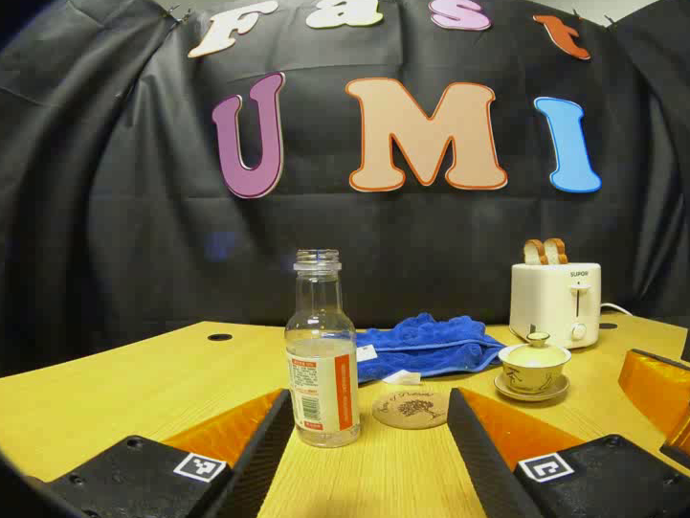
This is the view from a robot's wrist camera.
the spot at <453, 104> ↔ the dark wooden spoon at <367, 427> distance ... not visible
3D dist the spot at <286, 218> to the spot at <211, 225> ... 21.1 centimetres
est. distance the spot at <222, 225> to the round coaster at <411, 408> ... 64.1 centimetres
estimated 3D distance, the spot at <558, 370> to the spot at <349, 164> ... 60.4 centimetres
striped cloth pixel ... not found
